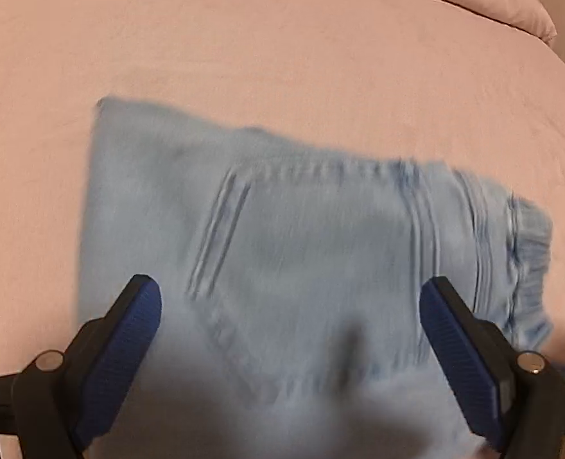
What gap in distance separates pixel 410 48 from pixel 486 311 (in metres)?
0.322

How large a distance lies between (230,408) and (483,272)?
124 mm

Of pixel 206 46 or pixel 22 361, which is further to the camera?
pixel 206 46

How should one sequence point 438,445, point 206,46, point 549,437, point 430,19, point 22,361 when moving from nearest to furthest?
point 549,437
point 22,361
point 438,445
point 206,46
point 430,19

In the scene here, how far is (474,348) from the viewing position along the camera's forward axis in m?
0.080

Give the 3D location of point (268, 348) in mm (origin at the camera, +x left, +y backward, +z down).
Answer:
(6, -155, 48)

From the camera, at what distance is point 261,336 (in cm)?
15.5

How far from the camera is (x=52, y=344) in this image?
138 mm

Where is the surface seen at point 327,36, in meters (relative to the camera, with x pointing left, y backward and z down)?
(-0.042, -0.337, -0.180)

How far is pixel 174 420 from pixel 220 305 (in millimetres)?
51

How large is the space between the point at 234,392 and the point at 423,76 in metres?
0.337

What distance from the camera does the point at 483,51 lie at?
0.457 meters

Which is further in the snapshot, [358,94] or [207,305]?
[358,94]

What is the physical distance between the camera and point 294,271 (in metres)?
0.161

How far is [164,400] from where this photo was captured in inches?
5.41

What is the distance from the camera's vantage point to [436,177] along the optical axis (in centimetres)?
16.6

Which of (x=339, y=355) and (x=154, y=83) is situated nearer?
(x=339, y=355)

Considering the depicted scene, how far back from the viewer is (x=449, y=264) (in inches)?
6.25

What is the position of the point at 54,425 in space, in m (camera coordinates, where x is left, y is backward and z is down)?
(0.041, -0.057, 0.038)

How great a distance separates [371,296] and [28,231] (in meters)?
0.159

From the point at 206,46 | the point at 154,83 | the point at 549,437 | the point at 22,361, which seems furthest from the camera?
the point at 206,46

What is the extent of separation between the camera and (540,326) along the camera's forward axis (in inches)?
7.07

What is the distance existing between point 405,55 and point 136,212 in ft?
1.077
